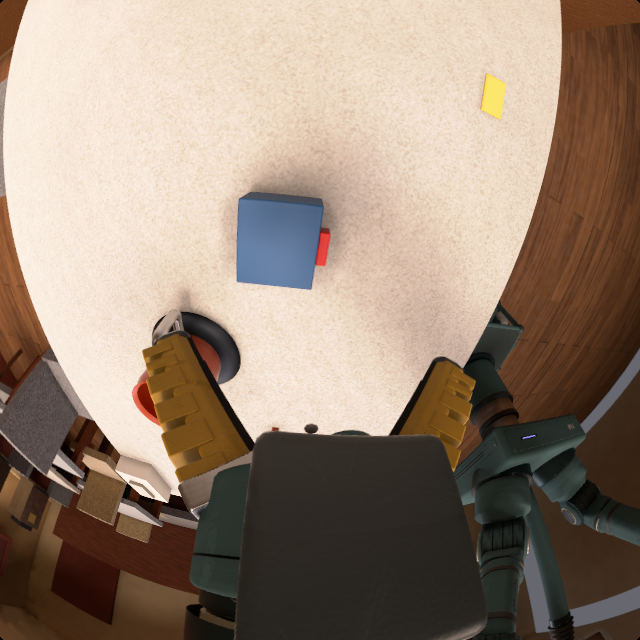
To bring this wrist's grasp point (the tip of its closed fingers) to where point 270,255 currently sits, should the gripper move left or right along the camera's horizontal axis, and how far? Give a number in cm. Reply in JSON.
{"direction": "left", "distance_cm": 5.1}

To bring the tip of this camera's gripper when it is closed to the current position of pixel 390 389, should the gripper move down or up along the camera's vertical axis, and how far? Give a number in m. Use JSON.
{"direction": "down", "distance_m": 0.111}

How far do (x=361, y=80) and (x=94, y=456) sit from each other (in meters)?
2.55

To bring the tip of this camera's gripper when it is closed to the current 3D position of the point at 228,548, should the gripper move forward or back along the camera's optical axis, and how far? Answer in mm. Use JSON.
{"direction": "back", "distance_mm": 88}

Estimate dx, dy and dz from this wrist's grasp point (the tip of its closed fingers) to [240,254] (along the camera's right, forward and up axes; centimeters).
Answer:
(-8.5, 16.0, 9.7)

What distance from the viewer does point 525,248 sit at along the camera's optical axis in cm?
111.0

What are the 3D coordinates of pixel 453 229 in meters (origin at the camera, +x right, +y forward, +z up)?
(0.183, 0.327, 0.124)

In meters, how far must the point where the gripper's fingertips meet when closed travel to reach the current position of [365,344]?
0.32

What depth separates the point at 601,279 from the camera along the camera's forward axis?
119.2cm

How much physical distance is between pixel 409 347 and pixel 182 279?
0.38 meters

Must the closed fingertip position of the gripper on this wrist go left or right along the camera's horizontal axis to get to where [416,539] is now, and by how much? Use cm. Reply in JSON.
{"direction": "right", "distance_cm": 1.6}

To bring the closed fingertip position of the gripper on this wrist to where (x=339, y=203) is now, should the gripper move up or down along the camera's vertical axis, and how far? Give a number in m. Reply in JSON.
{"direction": "up", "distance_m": 0.166}

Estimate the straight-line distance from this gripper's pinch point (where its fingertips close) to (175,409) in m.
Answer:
0.07

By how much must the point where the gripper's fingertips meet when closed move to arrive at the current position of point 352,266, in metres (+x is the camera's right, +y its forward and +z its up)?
(0.047, 0.231, 0.096)

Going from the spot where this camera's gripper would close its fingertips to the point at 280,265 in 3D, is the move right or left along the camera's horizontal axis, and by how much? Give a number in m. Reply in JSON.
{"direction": "left", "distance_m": 0.041}

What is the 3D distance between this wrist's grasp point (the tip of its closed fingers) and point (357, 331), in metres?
0.30

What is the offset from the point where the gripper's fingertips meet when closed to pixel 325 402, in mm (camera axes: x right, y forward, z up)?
(14, 390, -139)

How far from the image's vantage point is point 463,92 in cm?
21.9

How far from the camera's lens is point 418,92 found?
226mm

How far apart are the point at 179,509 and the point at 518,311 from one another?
377.6 centimetres
